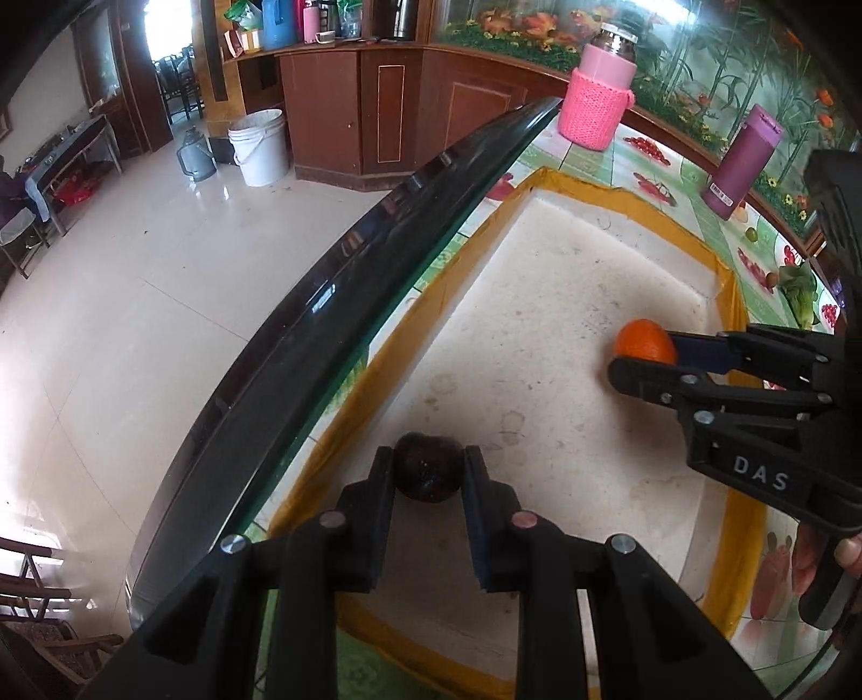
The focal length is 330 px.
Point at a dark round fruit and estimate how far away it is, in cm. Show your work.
Pixel: (429, 462)
Edge pixels: (425, 502), (430, 436)
Span in pixels = sqrt((430 - 425)^2 + (502 - 436)^2) = 66 px
True span ≈ 2.4 cm
Depth = focal length * true span / span in pixels = 330 * 2.4 / 66 = 12.0 cm
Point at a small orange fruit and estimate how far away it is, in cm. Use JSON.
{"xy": [641, 338], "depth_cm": 13.3}
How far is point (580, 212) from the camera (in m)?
0.224
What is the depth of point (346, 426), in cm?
11.0
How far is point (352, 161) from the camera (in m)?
1.238
